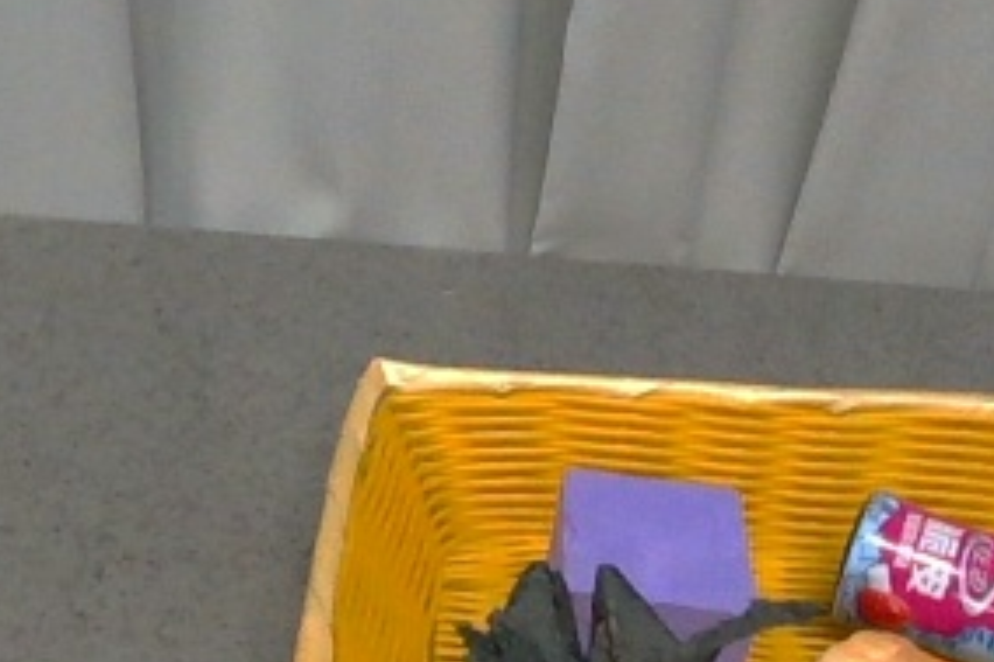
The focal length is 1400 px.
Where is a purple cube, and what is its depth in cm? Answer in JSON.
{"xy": [677, 537], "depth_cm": 43.7}
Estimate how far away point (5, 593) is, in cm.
50.0
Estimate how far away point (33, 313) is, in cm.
65.1
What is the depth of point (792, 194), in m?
0.70
